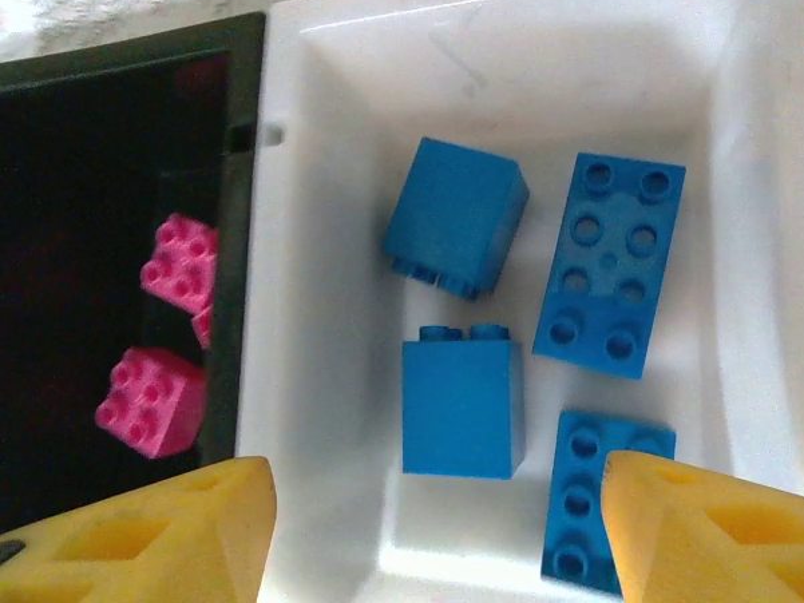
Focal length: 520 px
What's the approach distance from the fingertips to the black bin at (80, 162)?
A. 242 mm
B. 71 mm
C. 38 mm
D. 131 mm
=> D.
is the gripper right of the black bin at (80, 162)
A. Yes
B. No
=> A.
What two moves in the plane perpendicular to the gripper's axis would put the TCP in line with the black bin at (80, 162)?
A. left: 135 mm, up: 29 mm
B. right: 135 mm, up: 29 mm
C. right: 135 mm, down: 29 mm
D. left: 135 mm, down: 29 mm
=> A.
